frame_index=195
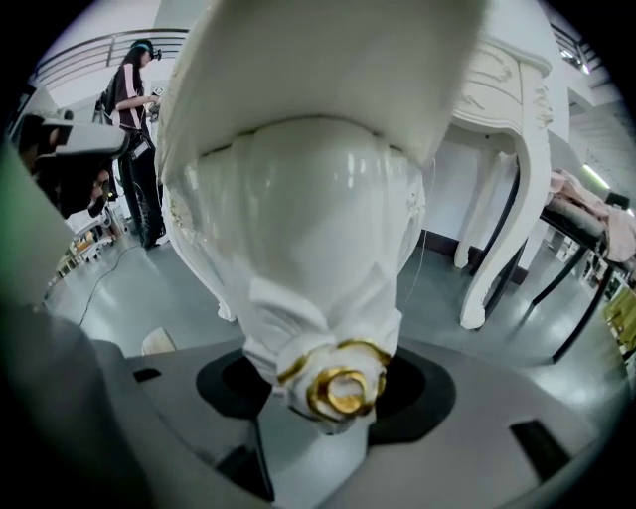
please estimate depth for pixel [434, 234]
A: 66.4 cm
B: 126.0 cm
A
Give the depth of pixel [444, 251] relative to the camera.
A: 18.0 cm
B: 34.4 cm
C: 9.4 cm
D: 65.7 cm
D
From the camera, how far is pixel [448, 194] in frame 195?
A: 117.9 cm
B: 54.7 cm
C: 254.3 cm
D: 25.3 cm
B
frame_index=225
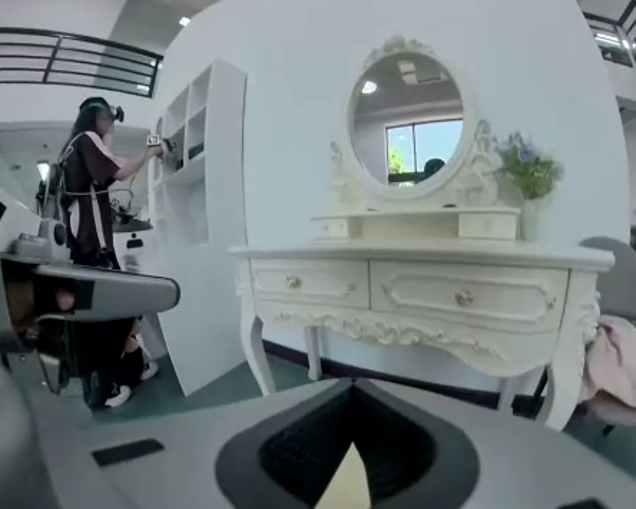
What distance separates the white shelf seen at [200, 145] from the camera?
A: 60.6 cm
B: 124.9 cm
B
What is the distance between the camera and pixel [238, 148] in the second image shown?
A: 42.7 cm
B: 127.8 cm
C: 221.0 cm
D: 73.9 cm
B
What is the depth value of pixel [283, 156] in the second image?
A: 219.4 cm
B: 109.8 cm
B
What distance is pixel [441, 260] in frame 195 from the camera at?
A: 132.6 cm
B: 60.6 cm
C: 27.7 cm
B
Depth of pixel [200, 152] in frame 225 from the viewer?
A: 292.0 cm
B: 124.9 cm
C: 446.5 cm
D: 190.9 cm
B
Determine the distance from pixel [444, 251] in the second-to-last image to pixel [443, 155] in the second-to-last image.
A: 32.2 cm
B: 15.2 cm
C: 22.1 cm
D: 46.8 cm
D
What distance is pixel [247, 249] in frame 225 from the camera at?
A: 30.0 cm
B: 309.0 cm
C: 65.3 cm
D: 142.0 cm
C
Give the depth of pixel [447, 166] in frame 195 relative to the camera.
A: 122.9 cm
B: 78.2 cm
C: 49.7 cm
C
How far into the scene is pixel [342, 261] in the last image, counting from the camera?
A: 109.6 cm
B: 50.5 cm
B
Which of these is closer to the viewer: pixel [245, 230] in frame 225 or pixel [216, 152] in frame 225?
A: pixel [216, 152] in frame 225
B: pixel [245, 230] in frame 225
A
